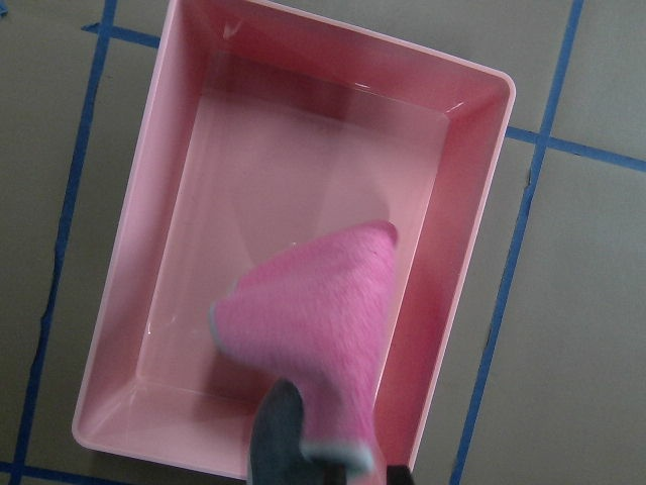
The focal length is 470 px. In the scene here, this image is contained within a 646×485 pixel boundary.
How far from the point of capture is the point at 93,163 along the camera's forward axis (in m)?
0.41

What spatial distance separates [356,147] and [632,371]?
355mm

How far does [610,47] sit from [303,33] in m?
0.30

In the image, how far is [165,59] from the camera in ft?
1.02

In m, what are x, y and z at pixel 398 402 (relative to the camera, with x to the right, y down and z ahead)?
(0.062, 0.136, 0.393)

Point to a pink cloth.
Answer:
(323, 314)

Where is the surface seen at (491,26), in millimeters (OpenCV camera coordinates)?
(153, -196, 427)

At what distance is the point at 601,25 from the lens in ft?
1.43

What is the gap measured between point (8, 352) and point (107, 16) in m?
0.31

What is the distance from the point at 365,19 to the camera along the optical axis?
417 millimetres

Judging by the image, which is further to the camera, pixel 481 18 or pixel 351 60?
pixel 481 18

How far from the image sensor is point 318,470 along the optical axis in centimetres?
22.2

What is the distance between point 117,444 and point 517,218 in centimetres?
38.8

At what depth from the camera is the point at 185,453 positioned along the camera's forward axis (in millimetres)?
348

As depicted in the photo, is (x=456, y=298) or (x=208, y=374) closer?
(x=456, y=298)

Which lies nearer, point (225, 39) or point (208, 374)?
point (225, 39)

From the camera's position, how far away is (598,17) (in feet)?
1.43

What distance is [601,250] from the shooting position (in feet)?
1.49
